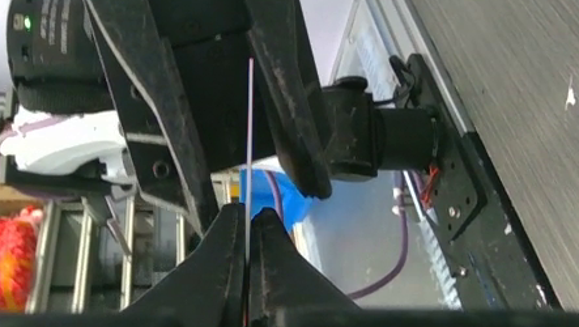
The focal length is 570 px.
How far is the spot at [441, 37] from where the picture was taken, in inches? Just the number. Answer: 22.5
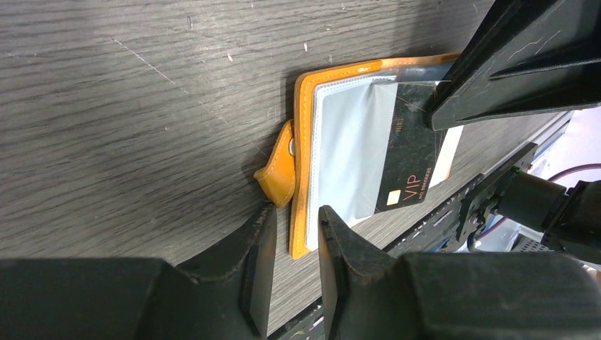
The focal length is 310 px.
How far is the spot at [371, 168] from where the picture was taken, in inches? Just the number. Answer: 6.8
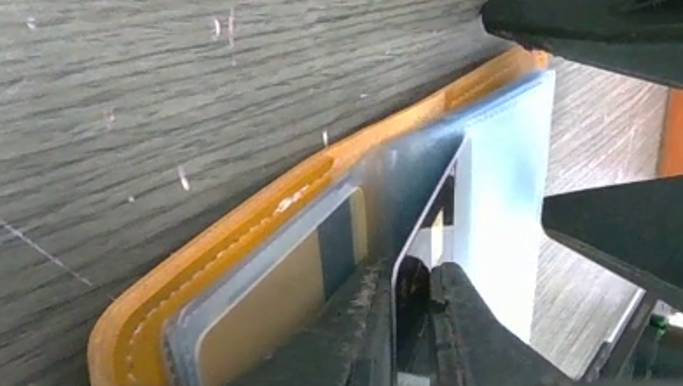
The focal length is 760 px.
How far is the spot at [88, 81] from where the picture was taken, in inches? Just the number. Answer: 3.7
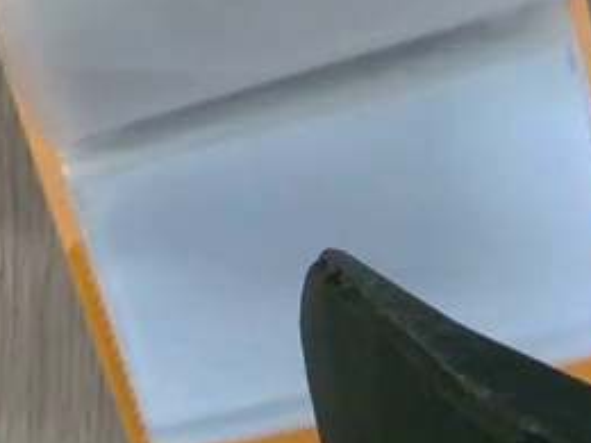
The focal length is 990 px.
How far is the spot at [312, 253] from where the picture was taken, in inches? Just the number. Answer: 7.3
